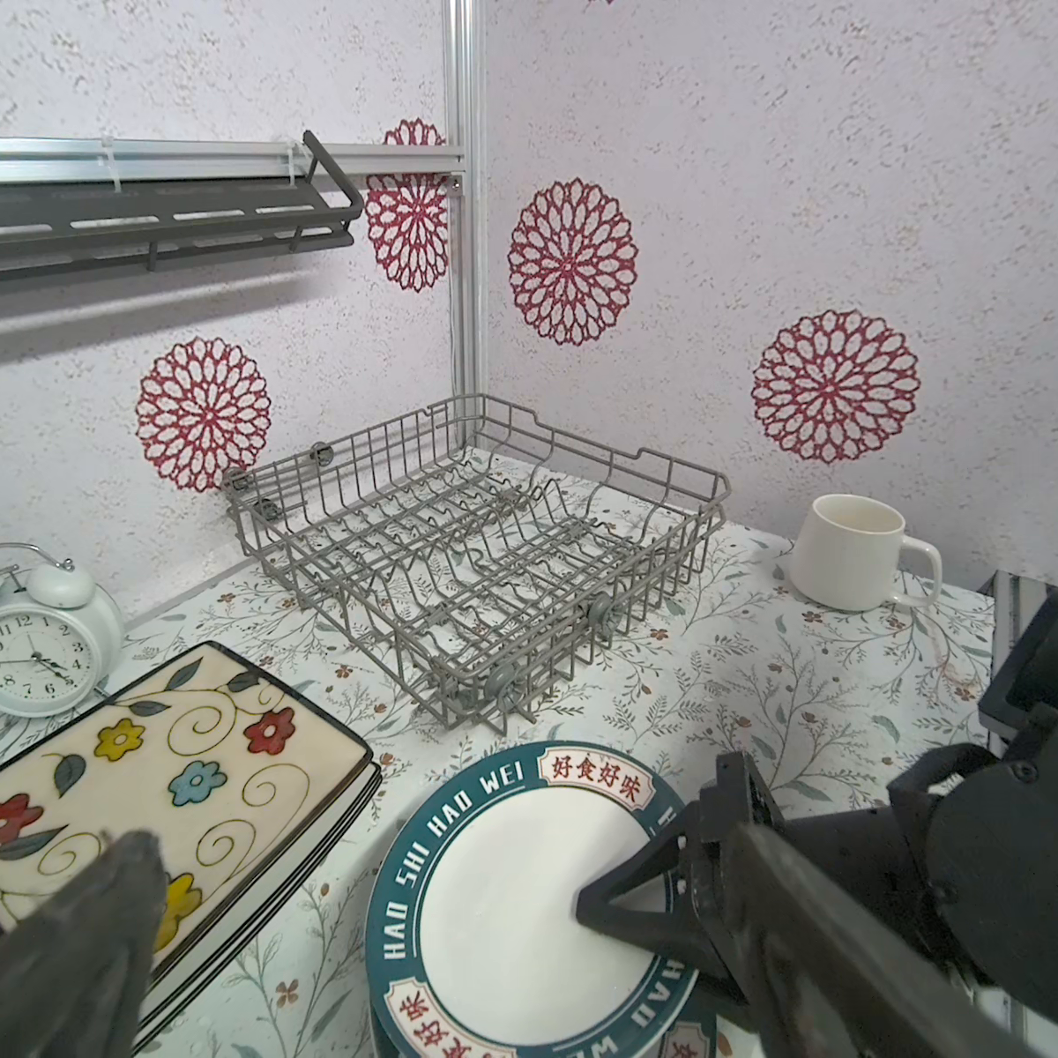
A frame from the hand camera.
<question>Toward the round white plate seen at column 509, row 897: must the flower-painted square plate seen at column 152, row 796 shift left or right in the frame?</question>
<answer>right</answer>
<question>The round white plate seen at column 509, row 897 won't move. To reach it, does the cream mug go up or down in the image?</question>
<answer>down</answer>
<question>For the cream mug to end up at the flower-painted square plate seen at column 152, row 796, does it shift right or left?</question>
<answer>left</answer>
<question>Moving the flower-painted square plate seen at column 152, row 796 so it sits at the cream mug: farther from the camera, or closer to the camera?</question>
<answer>farther</answer>
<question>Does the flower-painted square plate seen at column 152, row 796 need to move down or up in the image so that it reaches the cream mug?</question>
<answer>up</answer>
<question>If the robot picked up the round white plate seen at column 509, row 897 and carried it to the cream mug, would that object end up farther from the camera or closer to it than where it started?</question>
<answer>farther</answer>
